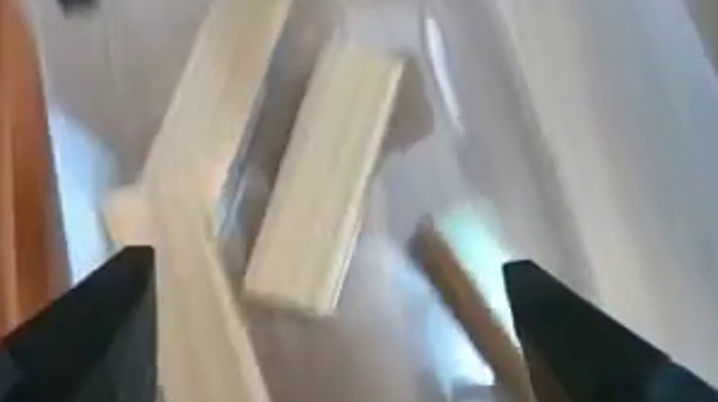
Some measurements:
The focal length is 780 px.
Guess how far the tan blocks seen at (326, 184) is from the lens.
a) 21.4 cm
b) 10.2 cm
a)
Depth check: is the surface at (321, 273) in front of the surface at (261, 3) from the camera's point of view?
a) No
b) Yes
b)
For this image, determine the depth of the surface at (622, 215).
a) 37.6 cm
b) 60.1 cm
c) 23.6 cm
c)
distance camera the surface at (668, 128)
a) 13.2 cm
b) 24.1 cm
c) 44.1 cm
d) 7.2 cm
b)
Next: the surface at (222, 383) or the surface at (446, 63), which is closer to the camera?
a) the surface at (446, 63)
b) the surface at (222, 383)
b)
